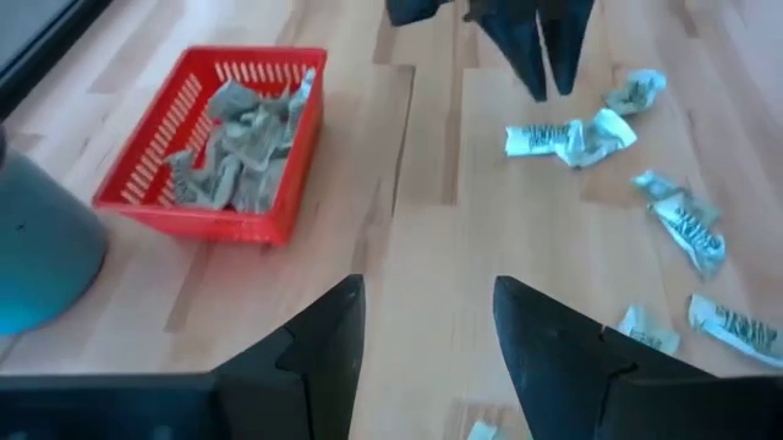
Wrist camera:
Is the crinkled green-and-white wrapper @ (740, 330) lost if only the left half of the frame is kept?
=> Yes
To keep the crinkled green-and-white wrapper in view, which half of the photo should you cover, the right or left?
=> Left
